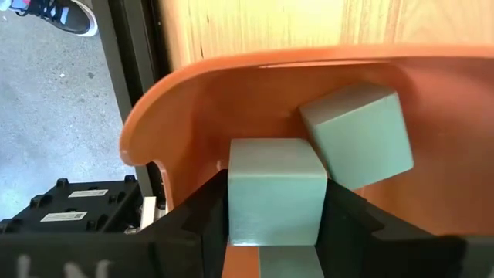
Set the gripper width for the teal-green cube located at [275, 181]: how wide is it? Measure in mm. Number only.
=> 31
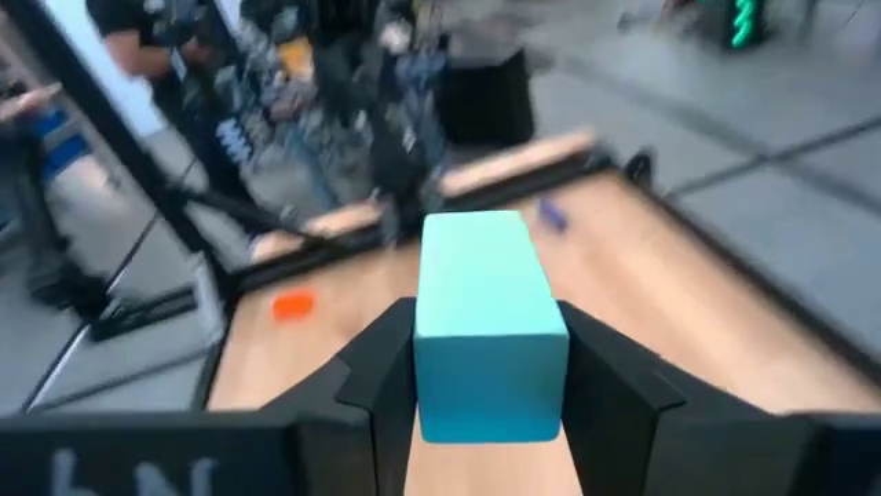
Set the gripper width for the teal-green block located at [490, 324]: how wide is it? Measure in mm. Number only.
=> 29
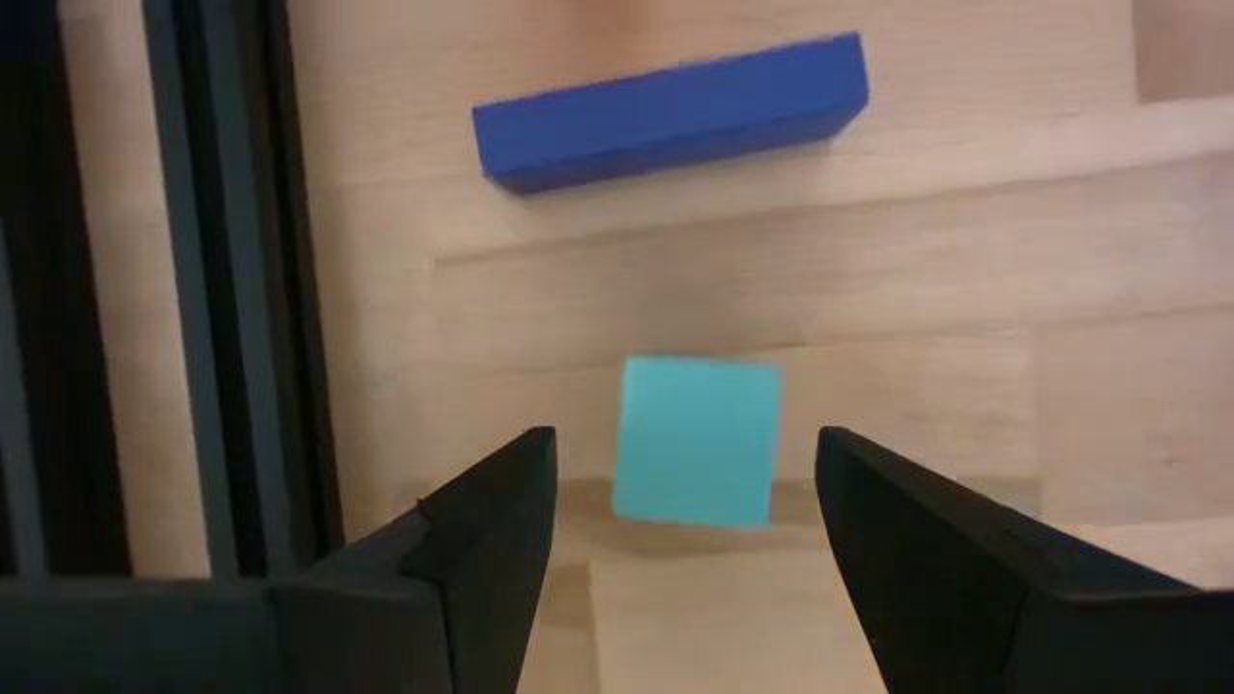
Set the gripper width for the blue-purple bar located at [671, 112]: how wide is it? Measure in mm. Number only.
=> 21
